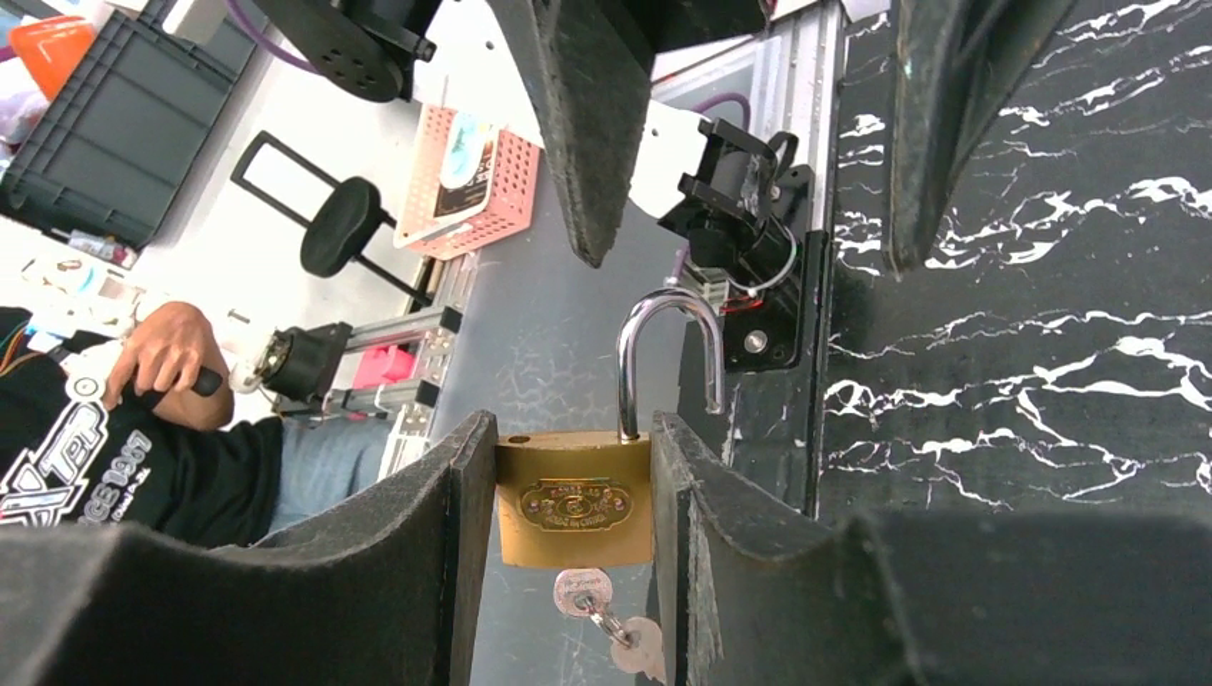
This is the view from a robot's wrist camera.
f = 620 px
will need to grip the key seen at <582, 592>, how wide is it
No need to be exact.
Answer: 15 mm
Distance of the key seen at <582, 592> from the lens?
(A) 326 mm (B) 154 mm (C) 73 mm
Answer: B
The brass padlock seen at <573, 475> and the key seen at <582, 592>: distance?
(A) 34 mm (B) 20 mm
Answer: A
